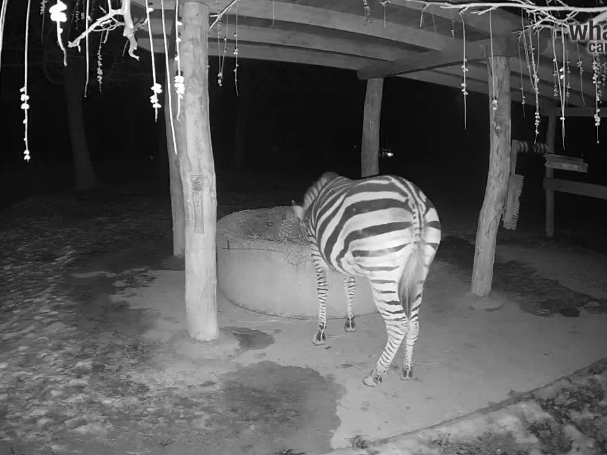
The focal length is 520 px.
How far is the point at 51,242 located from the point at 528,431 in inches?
322

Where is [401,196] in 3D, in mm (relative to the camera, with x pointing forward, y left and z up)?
(4423, -829, 260)

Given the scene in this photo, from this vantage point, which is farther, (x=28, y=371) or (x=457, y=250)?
(x=457, y=250)

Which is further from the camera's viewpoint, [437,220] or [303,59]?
[303,59]

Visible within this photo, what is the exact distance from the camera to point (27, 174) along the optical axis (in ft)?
68.3

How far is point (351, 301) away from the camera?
546 cm

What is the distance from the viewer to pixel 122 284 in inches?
268

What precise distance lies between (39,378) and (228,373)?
1.60 meters

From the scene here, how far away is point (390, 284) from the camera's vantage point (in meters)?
4.27

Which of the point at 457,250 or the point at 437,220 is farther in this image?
the point at 457,250

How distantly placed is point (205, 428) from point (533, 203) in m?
12.6

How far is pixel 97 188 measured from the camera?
15.6 m

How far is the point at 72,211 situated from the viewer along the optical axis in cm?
1172

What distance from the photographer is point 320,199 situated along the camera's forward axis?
529 cm

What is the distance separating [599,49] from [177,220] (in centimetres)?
570

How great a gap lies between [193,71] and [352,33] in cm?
259

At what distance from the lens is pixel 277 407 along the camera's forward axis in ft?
13.0

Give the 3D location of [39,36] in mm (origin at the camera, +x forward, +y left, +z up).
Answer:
(14132, 7425, 5382)

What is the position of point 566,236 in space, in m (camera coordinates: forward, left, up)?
(9.96, -4.93, -0.16)

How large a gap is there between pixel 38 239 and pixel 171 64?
156 inches

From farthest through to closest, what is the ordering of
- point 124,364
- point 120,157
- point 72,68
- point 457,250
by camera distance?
point 120,157, point 72,68, point 457,250, point 124,364

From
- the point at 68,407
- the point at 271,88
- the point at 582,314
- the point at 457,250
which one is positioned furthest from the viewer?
the point at 271,88

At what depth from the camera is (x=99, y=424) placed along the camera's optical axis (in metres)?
3.67
